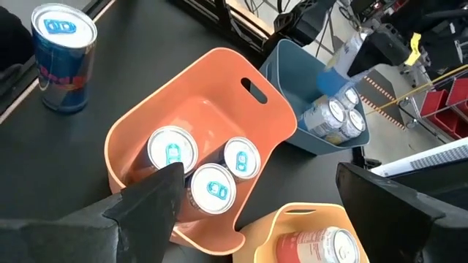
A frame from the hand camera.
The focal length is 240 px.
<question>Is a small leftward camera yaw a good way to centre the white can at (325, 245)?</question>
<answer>no</answer>
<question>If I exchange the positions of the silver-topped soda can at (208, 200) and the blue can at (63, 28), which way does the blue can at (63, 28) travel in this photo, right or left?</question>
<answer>right</answer>
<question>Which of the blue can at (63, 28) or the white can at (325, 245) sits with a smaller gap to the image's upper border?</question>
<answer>the blue can</answer>
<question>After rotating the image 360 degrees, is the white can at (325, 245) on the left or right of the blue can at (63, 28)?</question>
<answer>right</answer>
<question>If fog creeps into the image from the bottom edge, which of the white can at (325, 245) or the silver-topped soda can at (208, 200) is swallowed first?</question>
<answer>the white can</answer>
